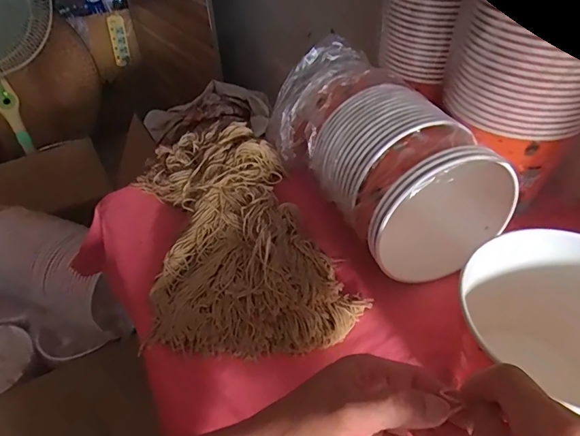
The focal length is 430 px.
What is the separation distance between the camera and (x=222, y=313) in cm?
45.3

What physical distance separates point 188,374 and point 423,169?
1.012 ft

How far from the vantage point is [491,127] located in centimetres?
48.7

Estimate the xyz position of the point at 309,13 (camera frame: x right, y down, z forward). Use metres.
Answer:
(0.062, -0.648, 1.361)

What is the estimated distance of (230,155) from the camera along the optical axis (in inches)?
23.57

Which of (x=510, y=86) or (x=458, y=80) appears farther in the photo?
(x=458, y=80)

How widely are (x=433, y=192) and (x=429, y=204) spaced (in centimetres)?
1.4

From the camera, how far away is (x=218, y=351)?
443 millimetres

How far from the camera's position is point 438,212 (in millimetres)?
496

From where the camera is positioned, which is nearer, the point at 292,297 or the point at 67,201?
the point at 292,297

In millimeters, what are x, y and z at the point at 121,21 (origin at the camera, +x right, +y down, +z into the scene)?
(-819, -954, 2080)

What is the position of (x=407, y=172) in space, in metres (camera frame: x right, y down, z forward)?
(0.114, -0.045, 0.415)

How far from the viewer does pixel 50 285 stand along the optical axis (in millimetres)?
804

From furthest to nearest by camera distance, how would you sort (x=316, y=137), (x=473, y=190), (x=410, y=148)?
1. (x=316, y=137)
2. (x=473, y=190)
3. (x=410, y=148)

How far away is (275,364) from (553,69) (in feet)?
1.332

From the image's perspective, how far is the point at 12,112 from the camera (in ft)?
4.465

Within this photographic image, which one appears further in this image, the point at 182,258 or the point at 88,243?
the point at 88,243

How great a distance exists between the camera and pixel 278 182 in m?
0.606

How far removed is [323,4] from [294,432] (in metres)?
1.360

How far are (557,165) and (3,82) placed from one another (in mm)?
1413

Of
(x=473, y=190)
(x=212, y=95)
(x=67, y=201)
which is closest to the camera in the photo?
(x=473, y=190)

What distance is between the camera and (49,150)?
1.238 metres

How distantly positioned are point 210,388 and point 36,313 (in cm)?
58.5
